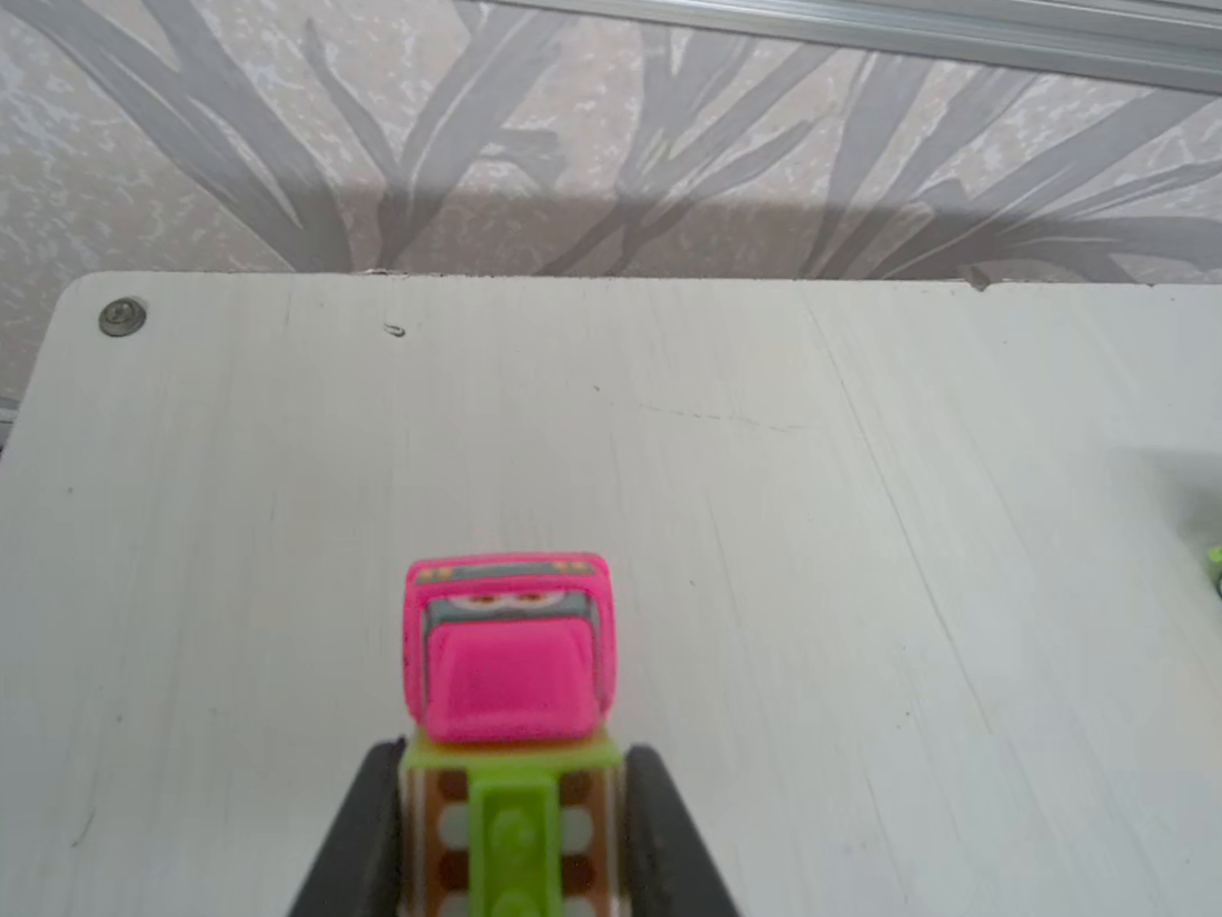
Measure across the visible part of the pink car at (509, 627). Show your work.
True size ≈ 2.4 cm
Edges: (509, 554), (509, 741)
Size in pixels = 741 - 554 = 187 px
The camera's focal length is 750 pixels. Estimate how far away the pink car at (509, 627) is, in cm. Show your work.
Depth = focal length · true size / size in pixels = 750 · 2.4 / 187 = 9.6 cm
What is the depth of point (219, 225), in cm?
46.4
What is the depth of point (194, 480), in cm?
19.2
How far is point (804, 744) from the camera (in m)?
0.17
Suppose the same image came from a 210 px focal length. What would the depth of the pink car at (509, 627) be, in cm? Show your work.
Depth = focal length · true size / size in pixels = 210 · 2.4 / 187 = 2.7 cm
